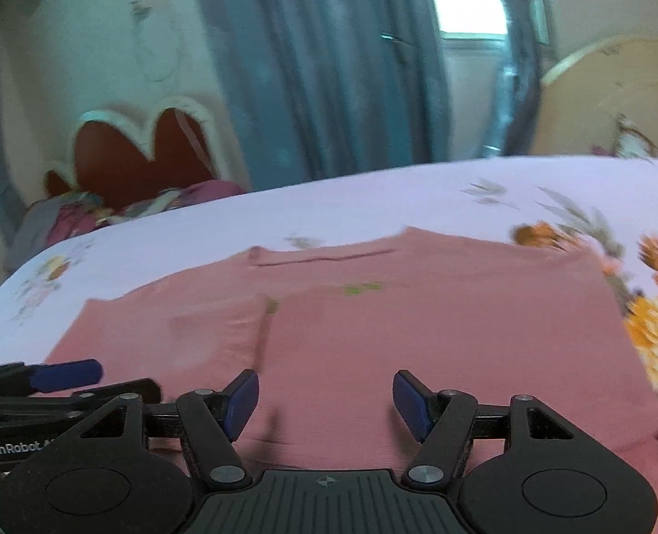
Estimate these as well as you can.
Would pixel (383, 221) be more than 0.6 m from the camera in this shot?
no

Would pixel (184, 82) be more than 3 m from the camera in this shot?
no

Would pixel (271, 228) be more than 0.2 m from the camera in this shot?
yes

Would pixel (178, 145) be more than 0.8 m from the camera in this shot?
yes

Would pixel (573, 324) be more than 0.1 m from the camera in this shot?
yes

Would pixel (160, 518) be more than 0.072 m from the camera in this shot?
no

